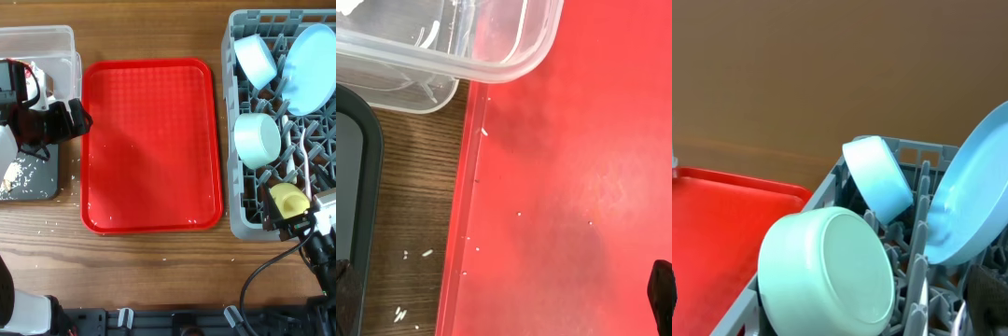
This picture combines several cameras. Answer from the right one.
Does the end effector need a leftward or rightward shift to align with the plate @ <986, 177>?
Right.

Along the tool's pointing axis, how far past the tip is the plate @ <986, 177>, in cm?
23.7 centimetres.

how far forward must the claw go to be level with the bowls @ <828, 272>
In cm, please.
8.1 centimetres.

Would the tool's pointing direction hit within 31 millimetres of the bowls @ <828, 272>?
No.

